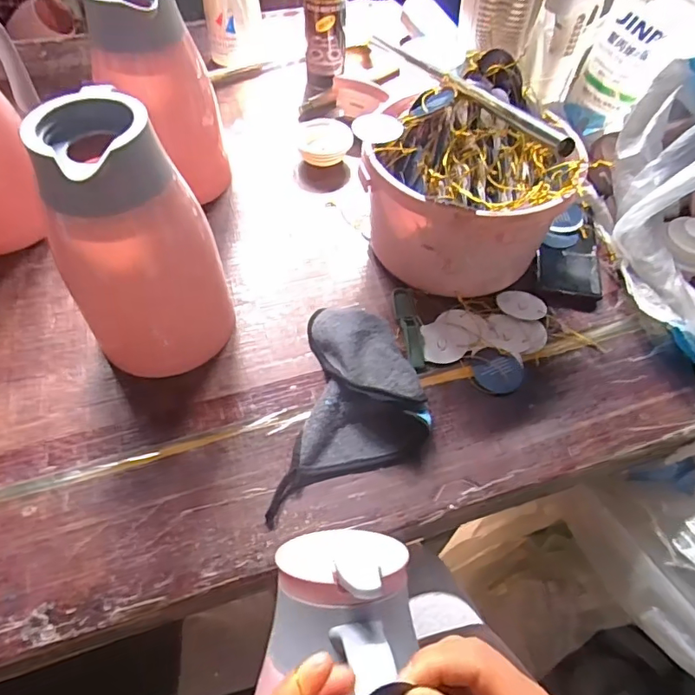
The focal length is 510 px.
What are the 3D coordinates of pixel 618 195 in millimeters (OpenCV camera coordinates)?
(330, -186, 621)

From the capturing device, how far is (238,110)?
0.799 meters

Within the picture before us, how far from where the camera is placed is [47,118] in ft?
1.194

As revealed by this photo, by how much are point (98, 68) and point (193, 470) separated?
43.6 cm

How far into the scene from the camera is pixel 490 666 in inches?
9.13

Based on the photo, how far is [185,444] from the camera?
0.457 metres

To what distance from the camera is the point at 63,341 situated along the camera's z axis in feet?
1.714

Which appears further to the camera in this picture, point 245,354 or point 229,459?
point 245,354

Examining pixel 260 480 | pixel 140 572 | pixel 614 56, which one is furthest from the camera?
pixel 614 56

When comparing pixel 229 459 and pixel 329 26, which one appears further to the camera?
pixel 329 26

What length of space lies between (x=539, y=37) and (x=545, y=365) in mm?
583

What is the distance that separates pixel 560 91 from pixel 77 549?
1888mm

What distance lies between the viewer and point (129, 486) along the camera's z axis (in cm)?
43.7

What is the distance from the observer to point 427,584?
17.91 inches

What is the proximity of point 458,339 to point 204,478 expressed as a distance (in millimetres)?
285

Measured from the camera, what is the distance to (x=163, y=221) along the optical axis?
415 millimetres

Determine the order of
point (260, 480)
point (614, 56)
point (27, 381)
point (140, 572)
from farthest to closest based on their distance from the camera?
point (614, 56), point (27, 381), point (260, 480), point (140, 572)

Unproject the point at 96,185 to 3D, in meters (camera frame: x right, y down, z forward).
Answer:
(-0.173, -0.112, 0.351)

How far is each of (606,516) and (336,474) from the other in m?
0.288

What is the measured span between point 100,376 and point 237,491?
0.186 metres

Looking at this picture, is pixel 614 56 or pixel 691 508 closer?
pixel 691 508

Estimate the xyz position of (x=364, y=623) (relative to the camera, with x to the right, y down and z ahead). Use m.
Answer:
(0.010, 0.164, 0.302)

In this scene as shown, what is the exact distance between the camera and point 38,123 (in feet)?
1.180
